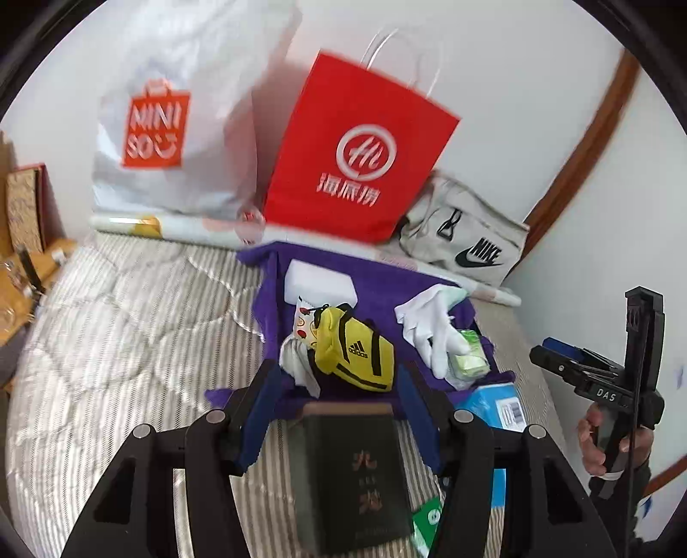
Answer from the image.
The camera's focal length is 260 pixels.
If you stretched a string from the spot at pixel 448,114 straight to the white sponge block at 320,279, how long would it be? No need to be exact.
307 mm.
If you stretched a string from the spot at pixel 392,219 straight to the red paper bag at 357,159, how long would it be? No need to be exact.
132 mm.
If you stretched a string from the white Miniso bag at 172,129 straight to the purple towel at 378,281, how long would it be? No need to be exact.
340 mm.
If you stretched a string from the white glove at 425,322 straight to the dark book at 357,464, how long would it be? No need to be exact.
215 mm.
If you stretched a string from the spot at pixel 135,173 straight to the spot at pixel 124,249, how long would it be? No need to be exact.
99 mm.
